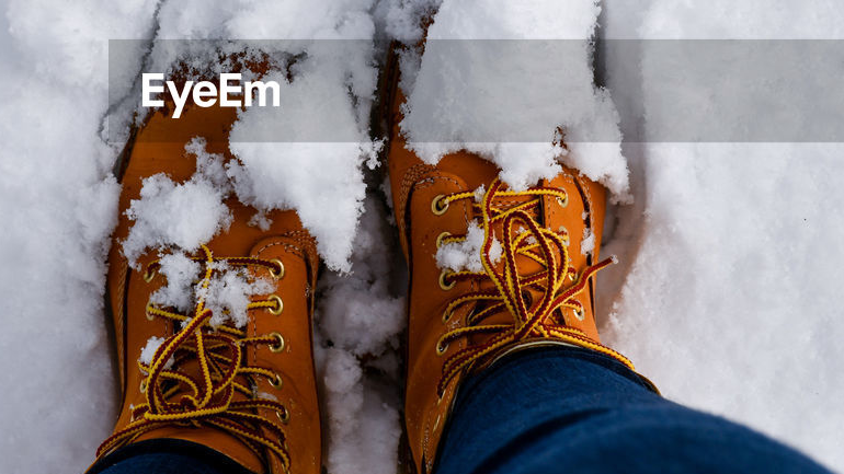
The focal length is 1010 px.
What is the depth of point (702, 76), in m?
0.532
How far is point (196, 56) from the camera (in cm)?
57.0
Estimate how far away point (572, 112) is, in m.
0.539
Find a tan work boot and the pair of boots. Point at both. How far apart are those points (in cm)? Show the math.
Tan work boot: pixel (203, 336), depth ≈ 52.9 cm
Pair of boots: pixel (275, 267), depth ≈ 55.0 cm
Difference across the image ≈ 5.0 cm
Depth difference = 55.0 - 52.9 = 2.1 cm
Distance = sqrt(difference across the image^2 + depth difference^2) = sqrt(5.0^2 + 2.1^2) = 5.4 cm
